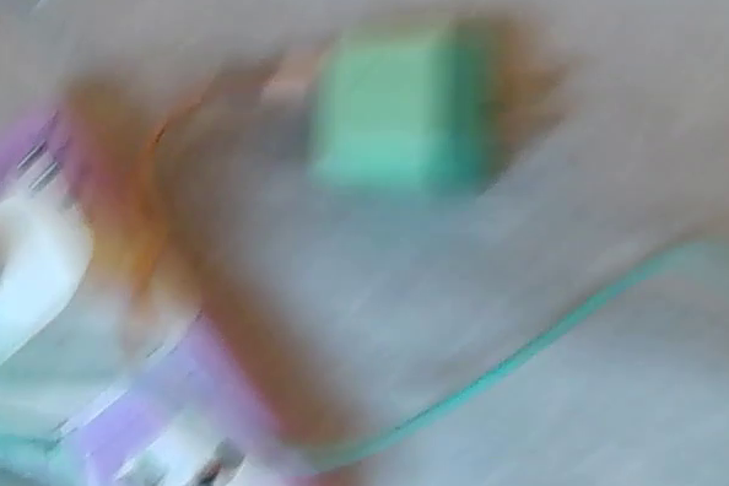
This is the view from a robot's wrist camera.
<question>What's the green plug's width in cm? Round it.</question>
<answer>5 centimetres</answer>
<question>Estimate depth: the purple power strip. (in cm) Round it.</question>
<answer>21 centimetres</answer>
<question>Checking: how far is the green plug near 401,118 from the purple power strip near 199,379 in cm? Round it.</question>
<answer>9 centimetres</answer>
